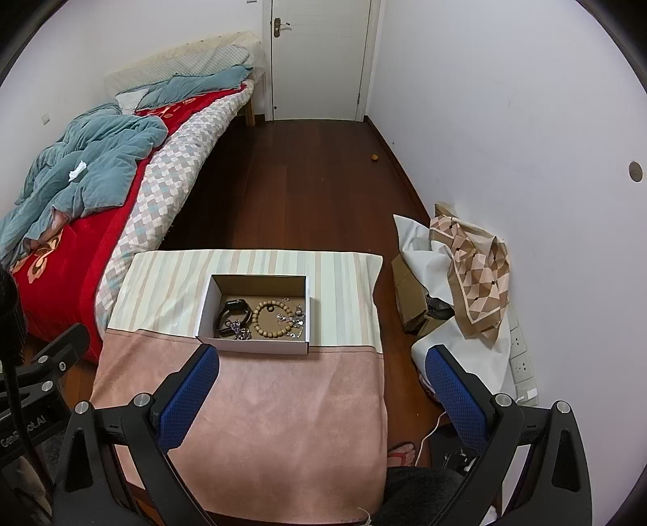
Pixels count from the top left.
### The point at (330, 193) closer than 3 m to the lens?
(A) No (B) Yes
B

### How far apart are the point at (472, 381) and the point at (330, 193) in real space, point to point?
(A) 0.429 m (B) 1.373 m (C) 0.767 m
B

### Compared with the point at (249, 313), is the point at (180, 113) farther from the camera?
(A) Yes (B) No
A

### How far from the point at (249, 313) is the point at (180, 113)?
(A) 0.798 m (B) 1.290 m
B

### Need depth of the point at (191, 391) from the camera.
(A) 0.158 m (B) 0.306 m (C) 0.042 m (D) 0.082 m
D

